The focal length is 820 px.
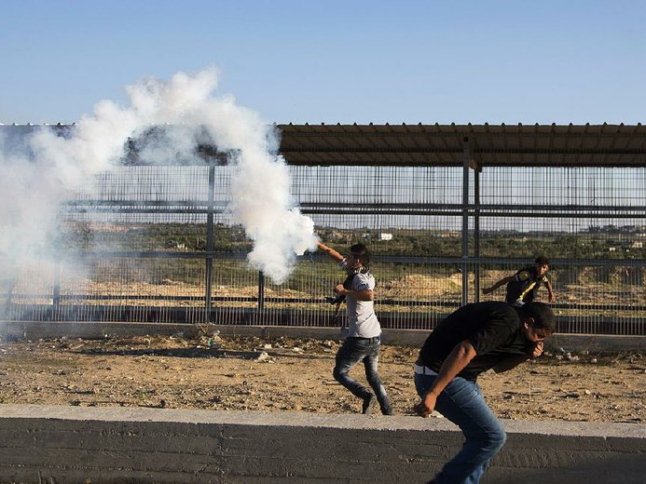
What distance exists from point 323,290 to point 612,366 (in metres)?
4.48

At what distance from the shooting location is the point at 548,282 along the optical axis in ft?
36.2

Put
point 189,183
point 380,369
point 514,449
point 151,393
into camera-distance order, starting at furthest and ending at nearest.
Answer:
point 189,183 → point 380,369 → point 151,393 → point 514,449

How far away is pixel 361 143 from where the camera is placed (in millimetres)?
12822

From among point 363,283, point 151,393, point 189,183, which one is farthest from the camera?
point 189,183

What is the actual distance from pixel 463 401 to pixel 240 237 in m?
8.50

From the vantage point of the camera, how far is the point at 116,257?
1312cm

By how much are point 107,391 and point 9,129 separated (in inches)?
194

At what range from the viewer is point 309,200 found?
1279cm

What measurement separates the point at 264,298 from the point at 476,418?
8.64 m

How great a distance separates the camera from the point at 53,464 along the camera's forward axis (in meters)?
5.48

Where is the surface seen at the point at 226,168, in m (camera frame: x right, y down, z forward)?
(-1.47, -1.12, 12.60)

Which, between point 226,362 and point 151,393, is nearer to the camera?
point 151,393

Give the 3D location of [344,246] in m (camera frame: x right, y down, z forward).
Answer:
(0.34, 0.07, 13.23)

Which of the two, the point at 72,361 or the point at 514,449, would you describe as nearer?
the point at 514,449

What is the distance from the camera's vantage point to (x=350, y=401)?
8.63 meters

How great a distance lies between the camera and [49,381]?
9.54 metres

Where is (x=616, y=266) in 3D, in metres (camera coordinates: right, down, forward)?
(4.32, 0.36, 12.15)

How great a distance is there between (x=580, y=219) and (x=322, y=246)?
226 inches

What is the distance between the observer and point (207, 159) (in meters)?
12.6

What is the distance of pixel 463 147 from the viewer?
41.6 ft

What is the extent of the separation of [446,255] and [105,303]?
221 inches
